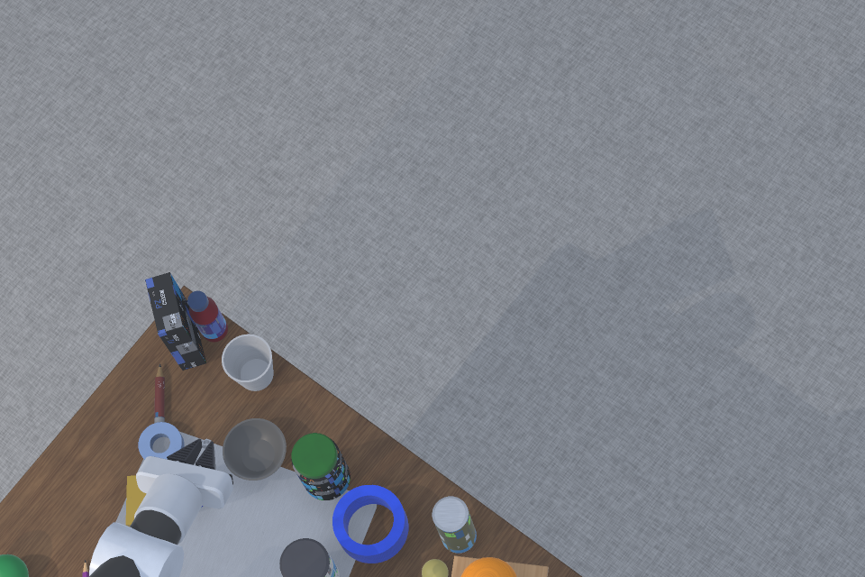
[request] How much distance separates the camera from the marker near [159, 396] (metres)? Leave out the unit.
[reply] 3.40
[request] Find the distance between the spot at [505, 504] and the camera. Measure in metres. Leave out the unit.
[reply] 3.96
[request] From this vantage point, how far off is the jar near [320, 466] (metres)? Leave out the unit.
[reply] 3.21
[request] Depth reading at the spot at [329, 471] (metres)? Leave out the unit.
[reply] 3.21
